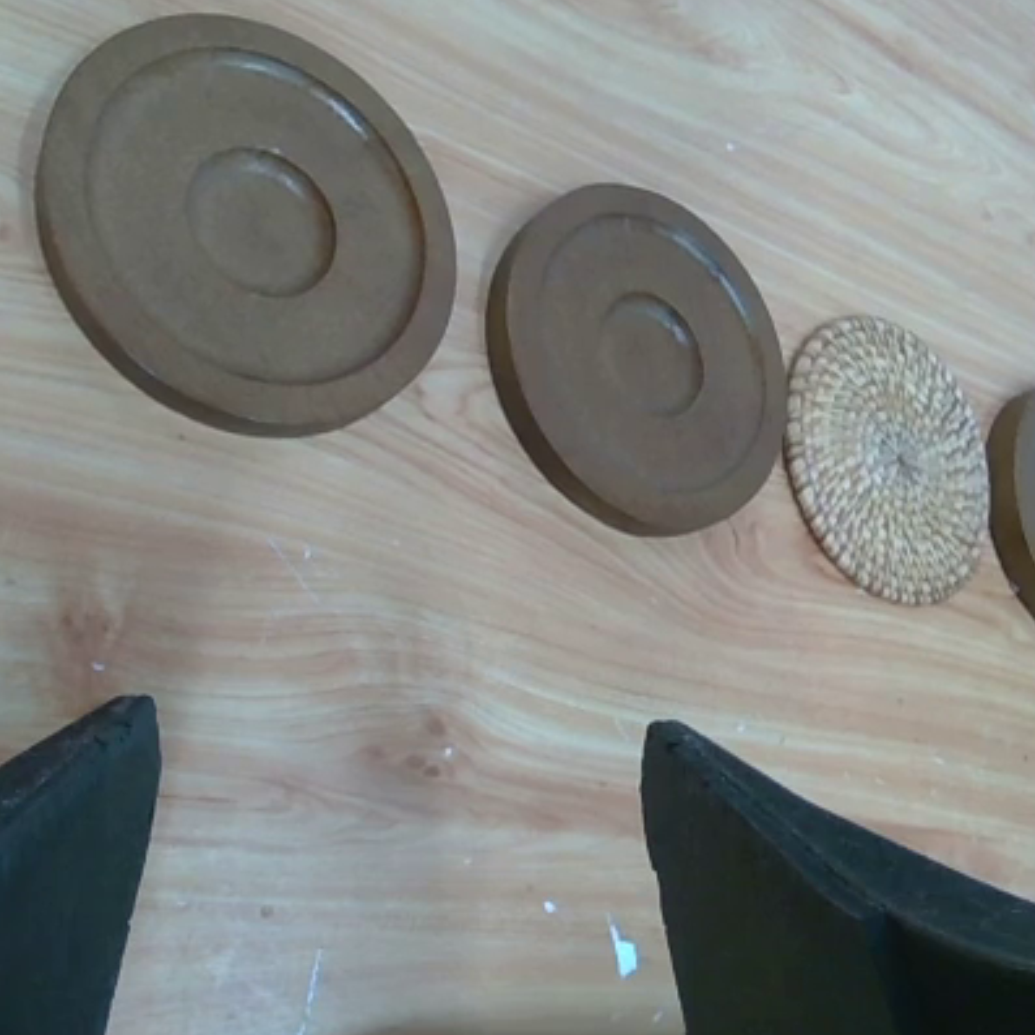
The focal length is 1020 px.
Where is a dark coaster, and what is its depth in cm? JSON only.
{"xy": [243, 220], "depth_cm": 25.8}
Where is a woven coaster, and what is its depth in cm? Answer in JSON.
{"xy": [887, 462], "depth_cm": 36.0}
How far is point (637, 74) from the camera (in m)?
0.342
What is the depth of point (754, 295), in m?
0.335
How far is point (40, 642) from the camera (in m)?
0.225
